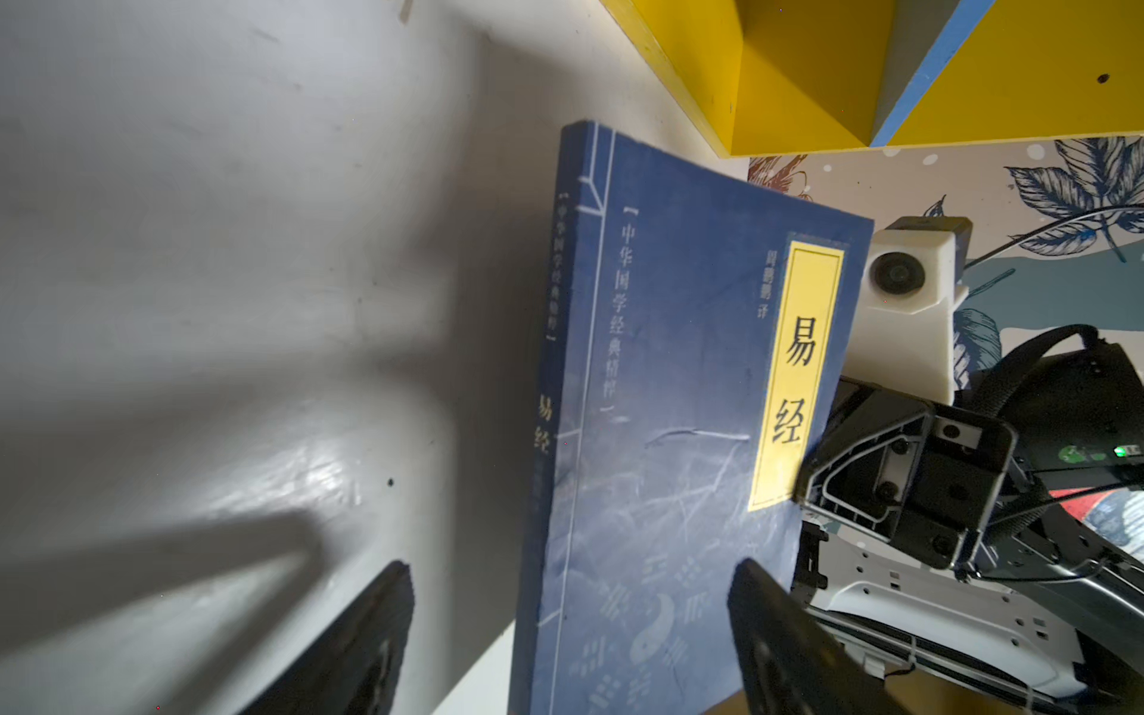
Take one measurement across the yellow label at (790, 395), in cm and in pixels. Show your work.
True size ≈ 9.6 cm
Edges: (772, 504), (817, 246)
Size in the image = √((817 − 772)² + (504 − 246)²) = 262 px
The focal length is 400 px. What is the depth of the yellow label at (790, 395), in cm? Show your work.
Distance from the camera = focal length × true size / size in the image = 400 × 9.6 / 262 = 14.7 cm
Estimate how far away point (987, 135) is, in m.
0.332
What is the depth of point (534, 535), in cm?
10.4
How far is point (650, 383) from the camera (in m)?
0.113
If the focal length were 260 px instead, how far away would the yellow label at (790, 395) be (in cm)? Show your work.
Distance from the camera = focal length × true size / size in the image = 260 × 9.6 / 262 = 9.5 cm
